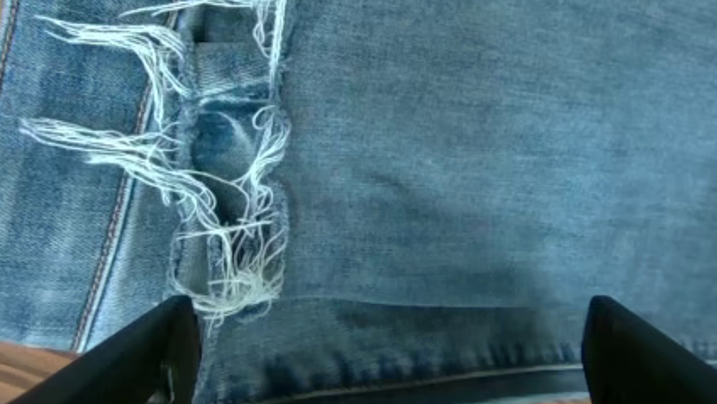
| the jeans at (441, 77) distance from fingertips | 9 cm. |
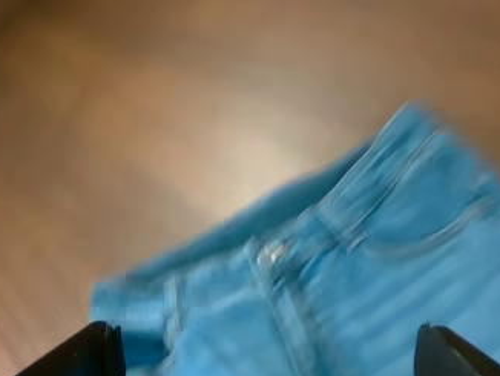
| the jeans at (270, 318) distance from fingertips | 34 cm. |
